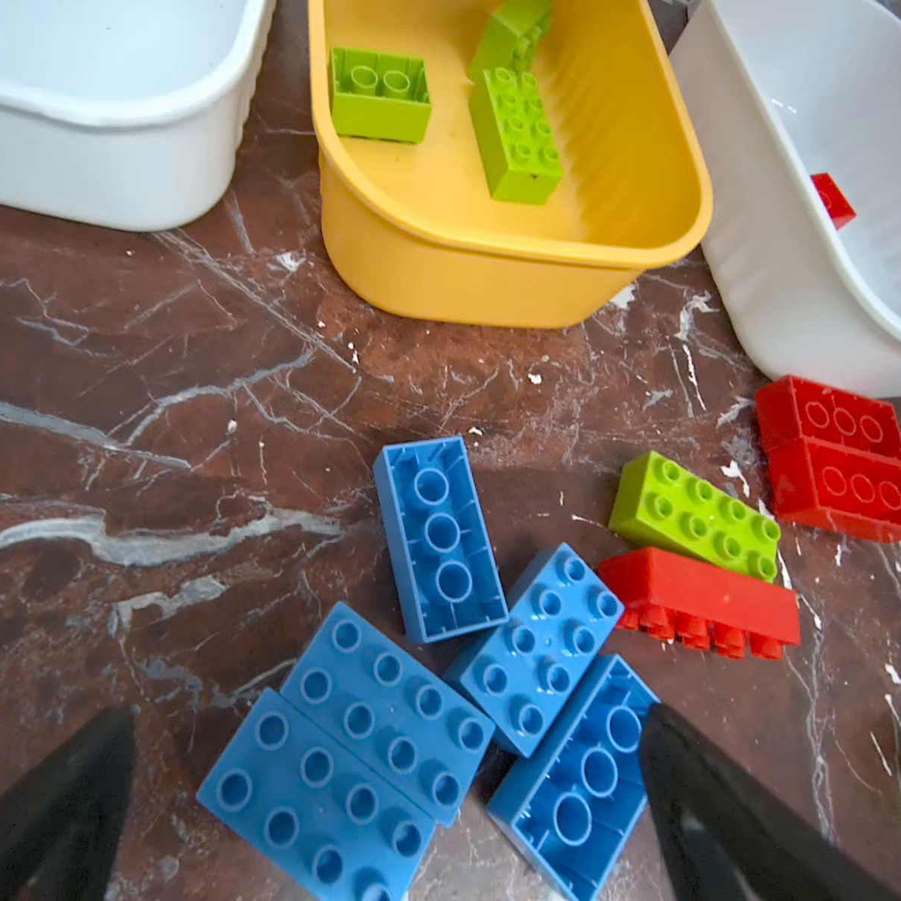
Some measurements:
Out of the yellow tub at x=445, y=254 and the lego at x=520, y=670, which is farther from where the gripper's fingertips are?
yellow tub

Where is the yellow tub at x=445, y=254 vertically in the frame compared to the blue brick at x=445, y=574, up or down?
up

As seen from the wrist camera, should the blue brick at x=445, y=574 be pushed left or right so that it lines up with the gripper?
left

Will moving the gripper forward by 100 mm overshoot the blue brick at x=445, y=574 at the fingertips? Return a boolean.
true

